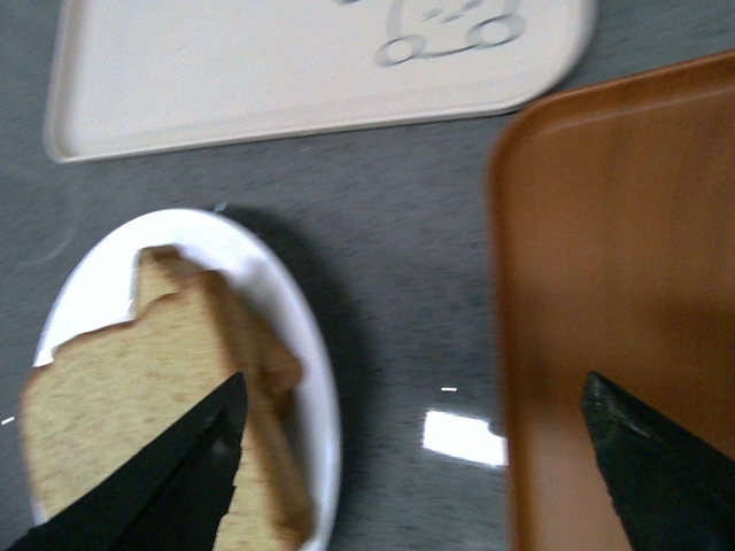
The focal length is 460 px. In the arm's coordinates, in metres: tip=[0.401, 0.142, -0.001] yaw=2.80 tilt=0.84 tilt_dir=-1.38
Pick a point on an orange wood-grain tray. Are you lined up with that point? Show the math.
Orange wood-grain tray: at (611, 198)
Spot straight below the gripper: (495, 374)
Error right in the image ≈ 0.043 m
Error up in the image ≈ 0.062 m
Image right, in the arm's axes = (cos(yaw), sin(yaw)) = (cos(2.80), sin(2.80)) = (-0.942, 0.335)
Image up, in the arm's axes = (-sin(yaw), cos(yaw)) = (-0.335, -0.942)
Move = error right * image right + error up * image up = 0.043 * (-0.942, 0.335) + 0.062 * (-0.335, -0.942) = (-0.061, -0.044) m
Target = tip + move = (0.401, 0.142) + (-0.061, -0.044) = (0.340, 0.098) m
Length of the move = sqrt((-0.061)^2 + (-0.044)^2) = 0.075 m
Lined up (within 0.02 m)? 0.075 >= 0.02, so no
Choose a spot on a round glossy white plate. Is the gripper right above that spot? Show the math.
Round glossy white plate: at (95, 297)
Spot straight below the gripper: (495, 374)
Error right in the image ≈ -0.237 m
Error up in the image ≈ 0.039 m
Image right, in the arm's axes = (cos(yaw), sin(yaw)) = (cos(2.80), sin(2.80)) = (-0.942, 0.335)
Image up, in the arm's axes = (-sin(yaw), cos(yaw)) = (-0.335, -0.942)
Move = error right * image right + error up * image up = -0.237 * (-0.942, 0.335) + 0.039 * (-0.335, -0.942) = (0.210, -0.116) m
Target = tip + move = (0.401, 0.142) + (0.210, -0.116) = (0.611, 0.026) m
Length of the move = sqrt(0.210^2 + (-0.116)^2) = 0.240 m
Lined up (within 0.02 m)? 0.240 >= 0.02, so no
